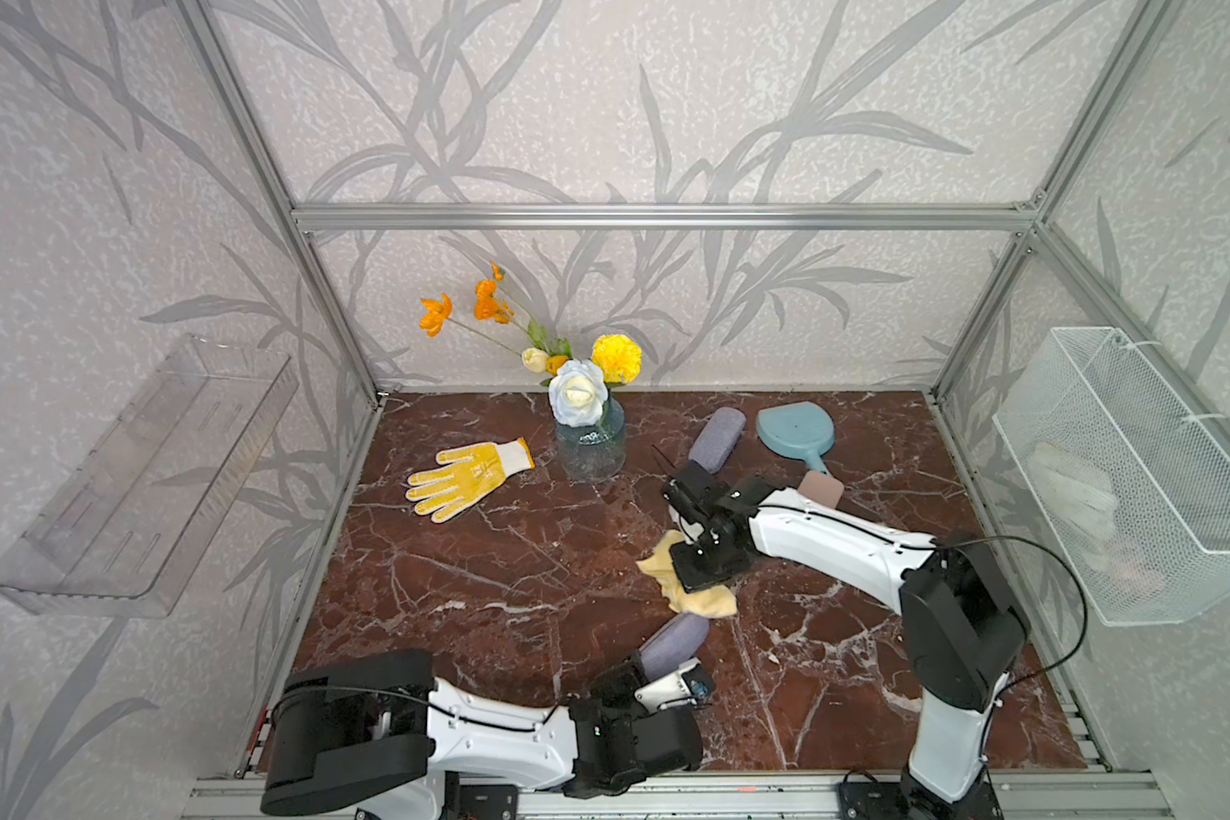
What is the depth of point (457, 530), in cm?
103.0
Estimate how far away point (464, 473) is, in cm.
109.7
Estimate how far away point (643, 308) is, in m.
1.130
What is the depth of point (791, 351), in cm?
121.2
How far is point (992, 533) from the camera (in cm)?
105.7
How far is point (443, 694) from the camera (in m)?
0.478
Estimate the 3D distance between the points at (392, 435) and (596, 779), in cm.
79.9
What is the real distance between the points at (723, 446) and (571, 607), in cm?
40.1
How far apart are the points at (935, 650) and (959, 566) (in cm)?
8.4
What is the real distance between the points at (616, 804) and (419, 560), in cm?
48.2
